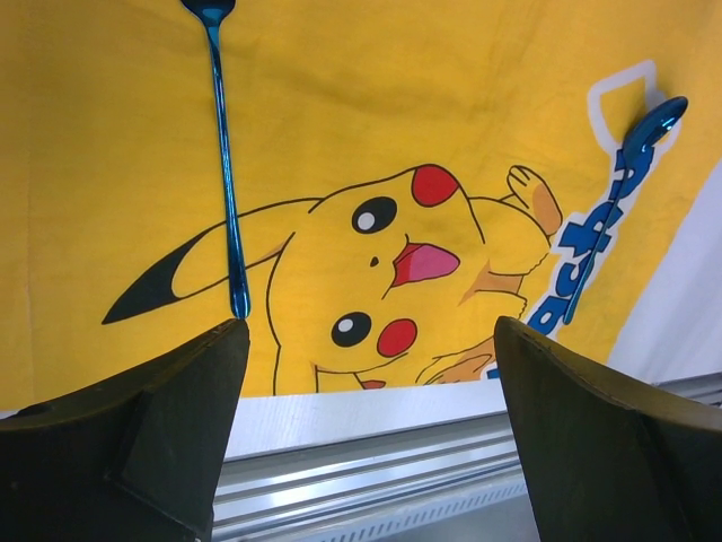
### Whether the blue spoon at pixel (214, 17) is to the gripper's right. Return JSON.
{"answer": false}

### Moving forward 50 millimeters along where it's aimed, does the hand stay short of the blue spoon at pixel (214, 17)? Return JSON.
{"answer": true}

